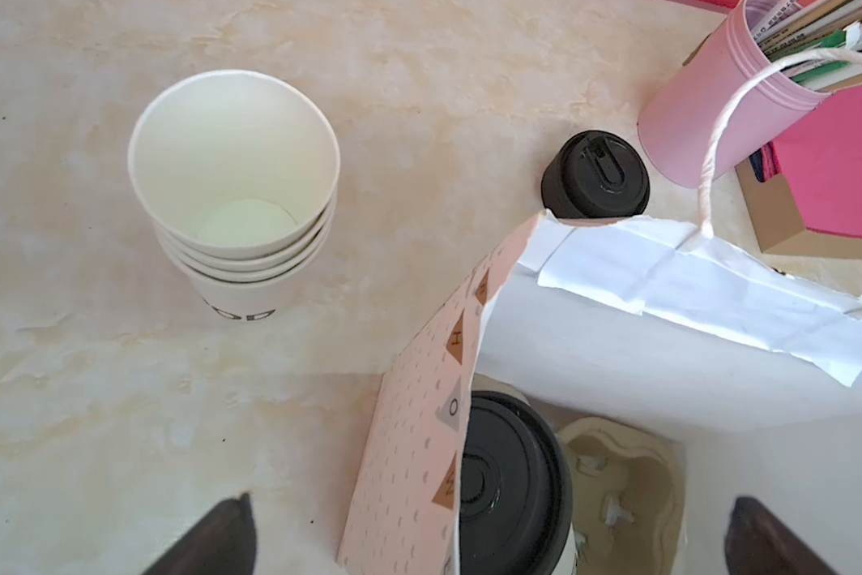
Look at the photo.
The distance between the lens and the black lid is 21 cm.
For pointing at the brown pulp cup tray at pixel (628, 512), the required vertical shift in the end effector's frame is down.
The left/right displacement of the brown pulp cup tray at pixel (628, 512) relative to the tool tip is 10 cm to the right.
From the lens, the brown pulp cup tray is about 38 cm away.
